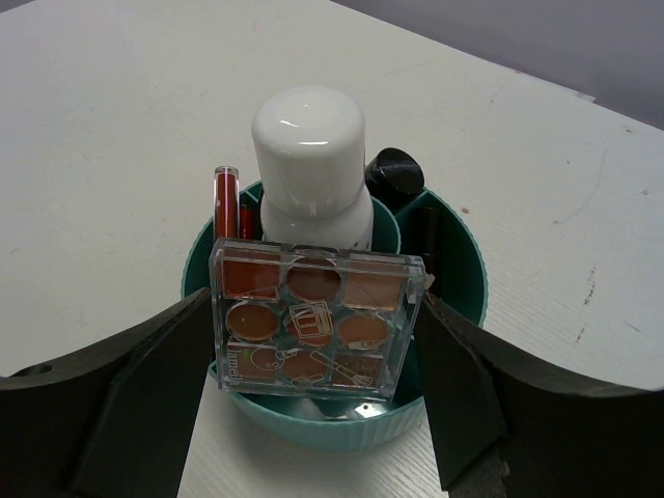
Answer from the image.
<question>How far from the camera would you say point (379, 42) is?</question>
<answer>50.7 centimeters.</answer>
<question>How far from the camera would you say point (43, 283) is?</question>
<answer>31.3 centimeters.</answer>
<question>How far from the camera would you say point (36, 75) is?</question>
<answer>48.7 centimeters.</answer>
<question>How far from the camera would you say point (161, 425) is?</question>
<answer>10.1 centimeters.</answer>
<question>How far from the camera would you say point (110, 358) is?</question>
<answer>8.4 centimeters.</answer>
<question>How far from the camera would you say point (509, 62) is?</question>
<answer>49.0 centimeters.</answer>
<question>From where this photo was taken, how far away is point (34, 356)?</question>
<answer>27.8 centimeters.</answer>
